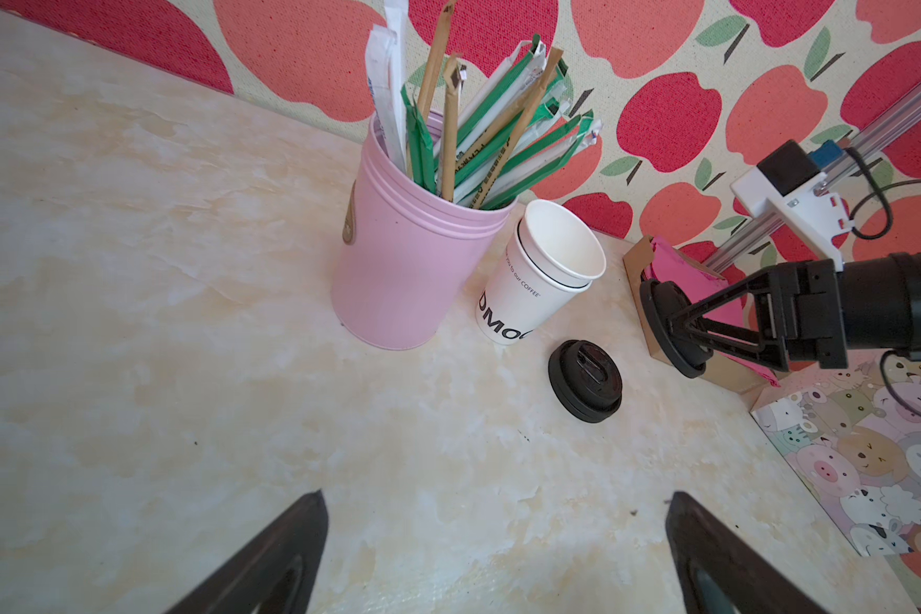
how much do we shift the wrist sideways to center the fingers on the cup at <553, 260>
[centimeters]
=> 5.1 cm right
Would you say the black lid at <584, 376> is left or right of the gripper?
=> right
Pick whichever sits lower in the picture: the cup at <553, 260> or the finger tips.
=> the finger tips
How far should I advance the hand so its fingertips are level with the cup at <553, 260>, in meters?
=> ~0.207 m
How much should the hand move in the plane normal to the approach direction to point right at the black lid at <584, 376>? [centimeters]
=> 9.9 cm right; 14.1 cm down
